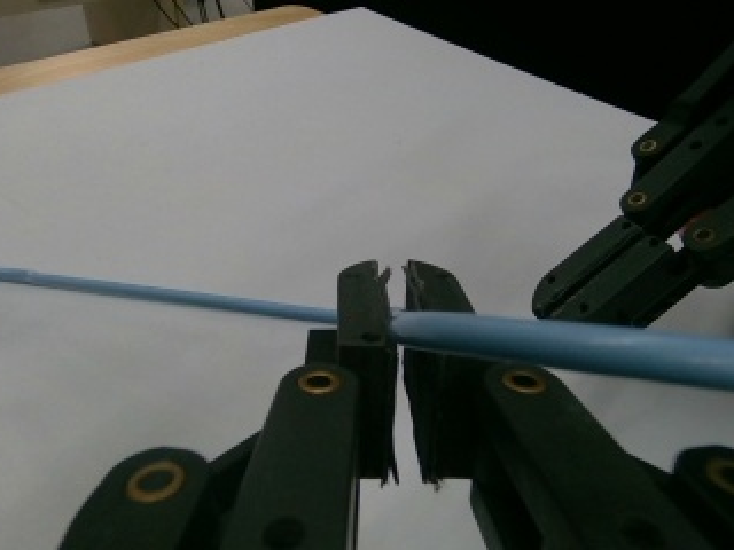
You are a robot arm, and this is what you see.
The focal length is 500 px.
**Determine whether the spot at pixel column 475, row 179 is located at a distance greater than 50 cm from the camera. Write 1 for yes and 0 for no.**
0

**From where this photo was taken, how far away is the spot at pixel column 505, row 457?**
6.7 cm

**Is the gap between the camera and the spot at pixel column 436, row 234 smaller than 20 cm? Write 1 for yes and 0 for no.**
0

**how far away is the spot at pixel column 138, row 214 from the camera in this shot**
26.7 cm

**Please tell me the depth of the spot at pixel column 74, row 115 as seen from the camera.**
33.0 cm

